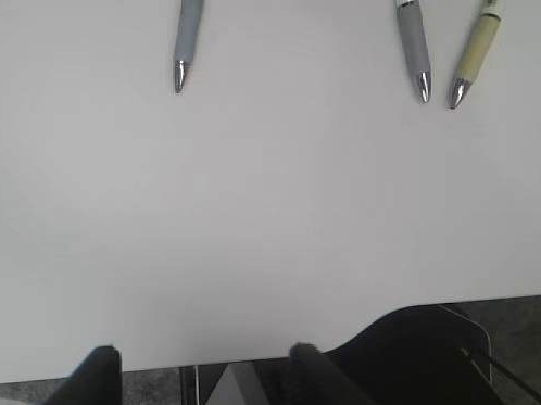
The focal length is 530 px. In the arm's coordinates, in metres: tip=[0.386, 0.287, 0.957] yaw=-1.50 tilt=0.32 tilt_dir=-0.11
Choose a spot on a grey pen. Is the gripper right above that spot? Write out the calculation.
Grey pen: pixel (185, 42)
Spot straight below the gripper: (180, 278)
Gap right in the picture ≈ 0.001 m
Gap up in the picture ≈ 0.132 m
Picture right, in the arm's axes = (cos(yaw), sin(yaw)) = (cos(-1.50), sin(-1.50)) = (0.071, -0.997)
Picture up, in the arm's axes = (-sin(yaw), cos(yaw)) = (0.997, 0.071)
Move = gap right × picture right + gap up × picture up = 0.001 × (0.071, -0.997) + 0.132 × (0.997, 0.071) = (0.132, 0.008) m
Target = tip + move = (0.386, 0.287) + (0.132, 0.008) = (0.518, 0.295) m
Length of the move = √(0.132² + 0.008²) = 0.132 m
Lined up (within 0.02 m)? 0.132 ≥ 0.02, so no
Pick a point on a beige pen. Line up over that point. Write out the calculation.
Beige pen: pixel (487, 26)
Spot straight below the gripper: (180, 278)
Gap right in the picture ≈ 0.173 m
Gap up in the picture ≈ 0.145 m
Picture right, in the arm's axes = (cos(yaw), sin(yaw)) = (cos(-1.50), sin(-1.50)) = (0.071, -0.997)
Picture up, in the arm's axes = (-sin(yaw), cos(yaw)) = (0.997, 0.071)
Move = gap right × picture right + gap up × picture up = 0.173 × (0.071, -0.997) + 0.145 × (0.997, 0.071) = (0.157, -0.162) m
Target = tip + move = (0.386, 0.287) + (0.157, -0.162) = (0.543, 0.125) m
Length of the move = √(0.157² + (-0.162)²) = 0.226 m
Lined up to begin with (within 0.02 m)? 0.226 ≥ 0.02, so no
